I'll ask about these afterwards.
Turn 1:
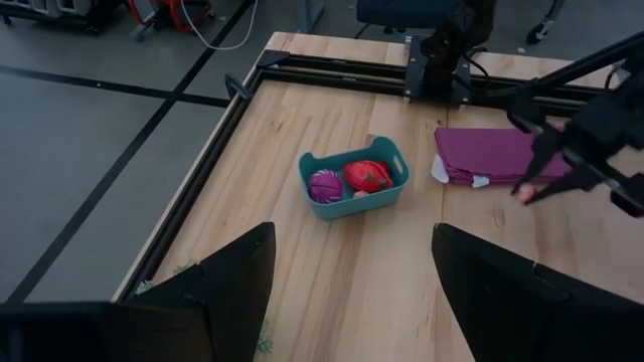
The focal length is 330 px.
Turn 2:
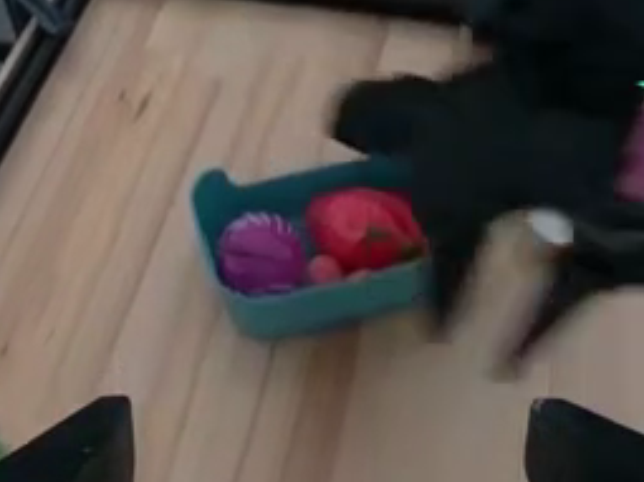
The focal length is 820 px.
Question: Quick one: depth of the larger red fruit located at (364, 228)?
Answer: 480 mm

